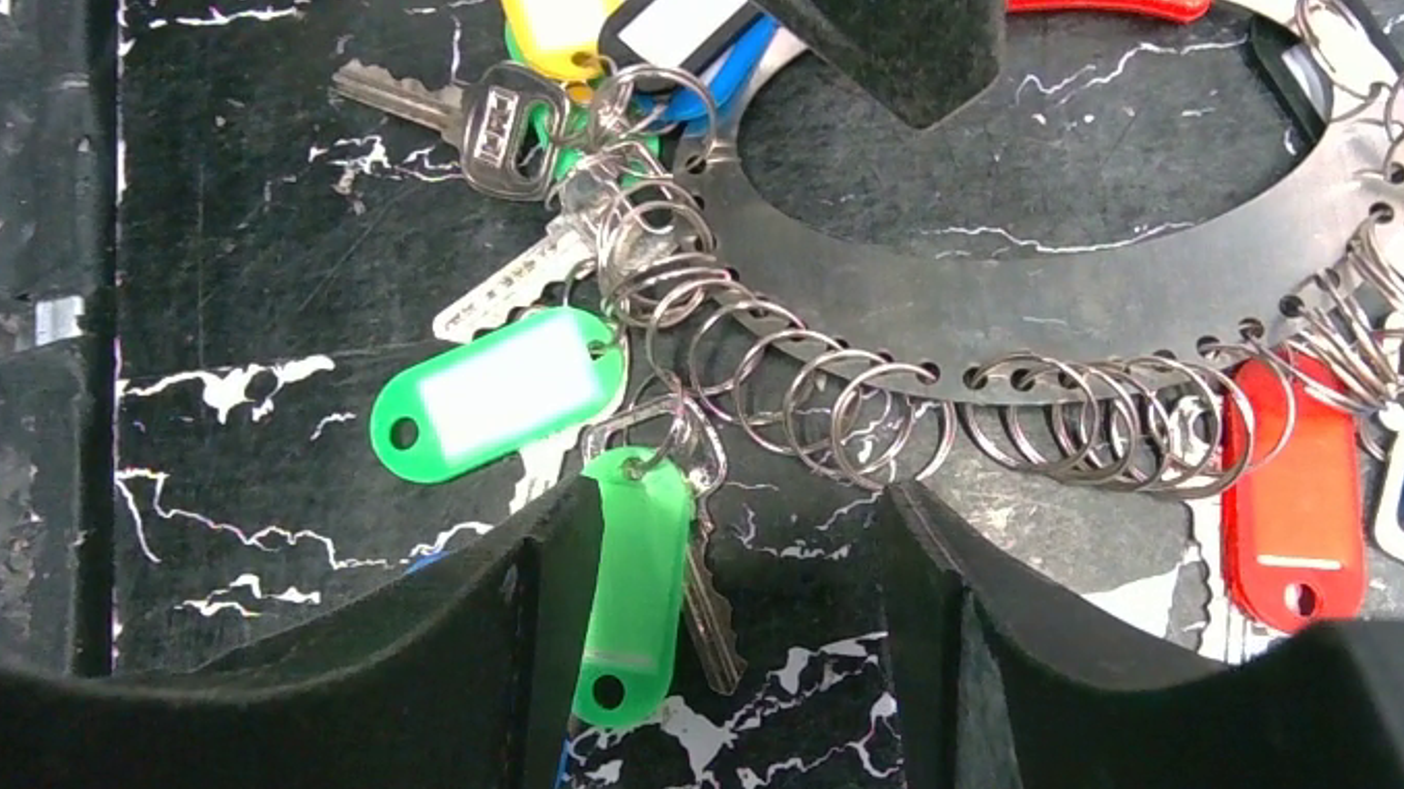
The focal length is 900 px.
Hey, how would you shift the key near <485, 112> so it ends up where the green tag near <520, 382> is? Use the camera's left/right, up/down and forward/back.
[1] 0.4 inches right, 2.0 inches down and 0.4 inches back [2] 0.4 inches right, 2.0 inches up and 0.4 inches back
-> 1
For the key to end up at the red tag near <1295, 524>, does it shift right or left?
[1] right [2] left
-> 1
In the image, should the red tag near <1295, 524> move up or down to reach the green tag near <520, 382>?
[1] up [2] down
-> 1
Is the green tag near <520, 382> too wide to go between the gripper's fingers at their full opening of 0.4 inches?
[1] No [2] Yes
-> 2
